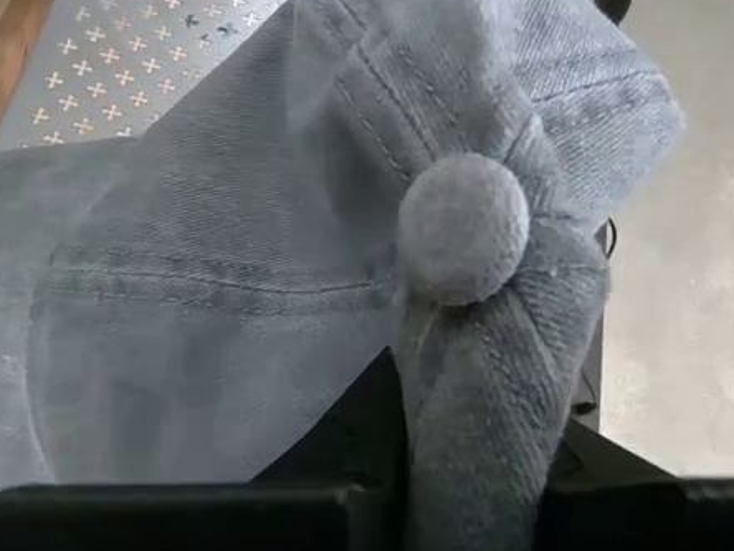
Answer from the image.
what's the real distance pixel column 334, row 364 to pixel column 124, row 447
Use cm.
5.9 centimetres
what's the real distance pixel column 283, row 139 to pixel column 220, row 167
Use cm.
1.8 centimetres
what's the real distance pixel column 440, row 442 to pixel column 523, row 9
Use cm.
7.0 centimetres
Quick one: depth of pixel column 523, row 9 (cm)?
8.7 centimetres
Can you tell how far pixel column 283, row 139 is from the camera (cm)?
12.0 centimetres
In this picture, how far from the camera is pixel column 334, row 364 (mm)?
112 millimetres
